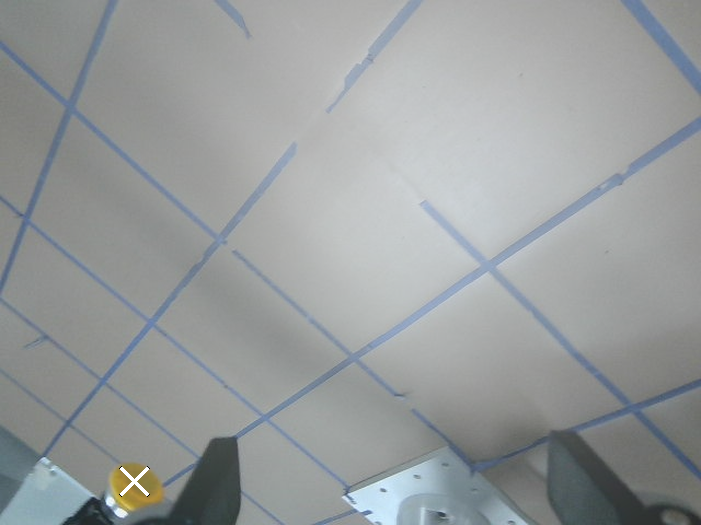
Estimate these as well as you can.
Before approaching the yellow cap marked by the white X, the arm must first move 0.209 metres left and 0.172 metres down.
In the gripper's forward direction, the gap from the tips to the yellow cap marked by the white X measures 0.279 metres.
